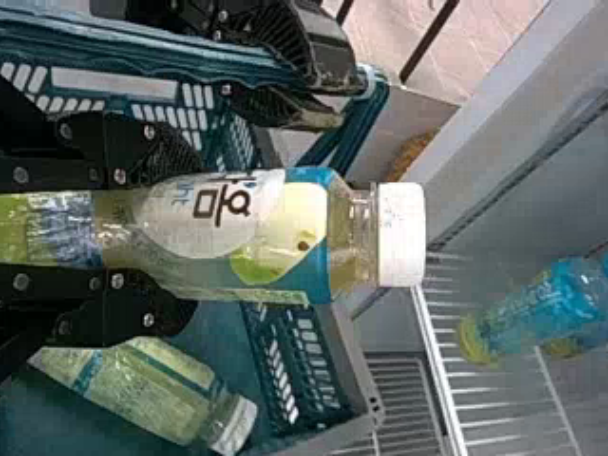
<question>What distance separates the white-capped bottle located at x=266, y=236 from the camera? I need it in mm. Return JSON.</question>
<answer>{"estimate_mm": 143}</answer>
<question>What distance separates the spot at pixel x=299, y=249 from the camera? I need it in mm. Return JSON.</question>
<answer>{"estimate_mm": 140}</answer>
<question>What distance separates the spot at pixel x=259, y=113 from the camera? I need it in mm. Return JSON.</question>
<answer>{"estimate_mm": 185}</answer>
<question>What distance separates the spot at pixel x=582, y=287 from the camera? I need it in mm. Return JSON.</question>
<answer>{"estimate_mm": 345}</answer>
<question>What distance separates the spot at pixel x=595, y=418 from the camera? I need it in mm. Return JSON.</question>
<answer>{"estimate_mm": 508}</answer>
<question>What distance separates the spot at pixel x=550, y=38 from the camera? I need it in mm. Return JSON.</question>
<answer>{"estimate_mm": 300}</answer>
<question>What's the z-distance of the spot at pixel x=572, y=65 from the camera? I need it in mm. Return JSON.</question>
<answer>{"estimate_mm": 309}</answer>
<question>Distance from the white-capped bottle located at x=266, y=236 to the spot at pixel x=582, y=287? I need it in mm. Return JSON.</question>
<answer>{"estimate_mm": 330}</answer>
